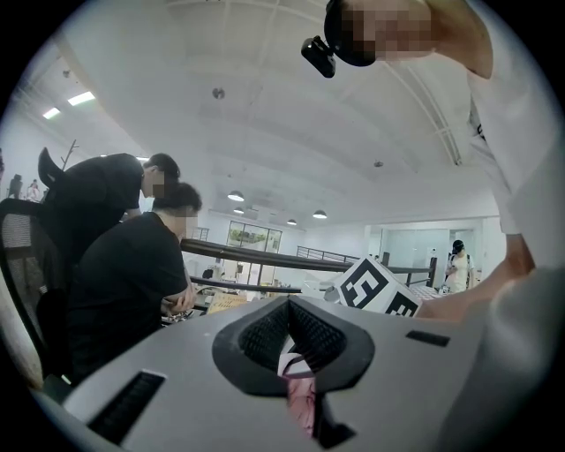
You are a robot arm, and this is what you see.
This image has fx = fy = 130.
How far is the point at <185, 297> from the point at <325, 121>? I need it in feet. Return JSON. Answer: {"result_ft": 10.7}
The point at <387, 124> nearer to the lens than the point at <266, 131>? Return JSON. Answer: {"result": true}
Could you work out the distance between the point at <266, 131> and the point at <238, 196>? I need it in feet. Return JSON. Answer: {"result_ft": 6.2}
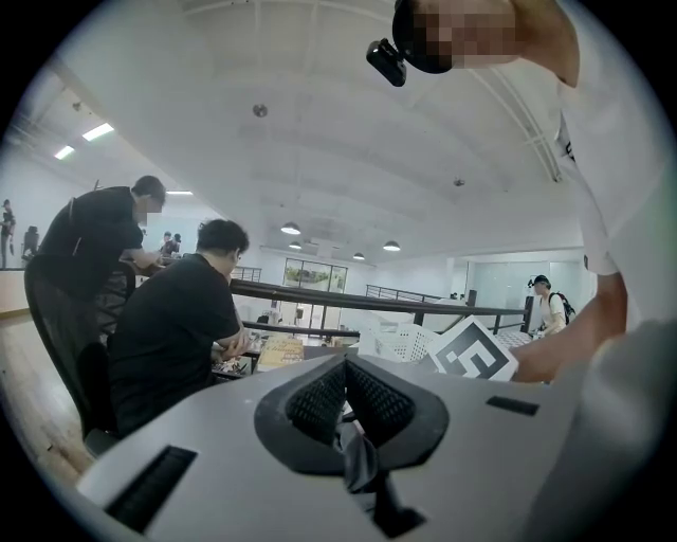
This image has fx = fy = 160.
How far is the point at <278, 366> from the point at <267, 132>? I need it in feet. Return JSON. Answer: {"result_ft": 11.8}
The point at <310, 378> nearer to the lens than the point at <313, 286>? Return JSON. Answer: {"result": true}
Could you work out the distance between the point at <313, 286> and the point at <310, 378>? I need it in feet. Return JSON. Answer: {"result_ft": 22.6}
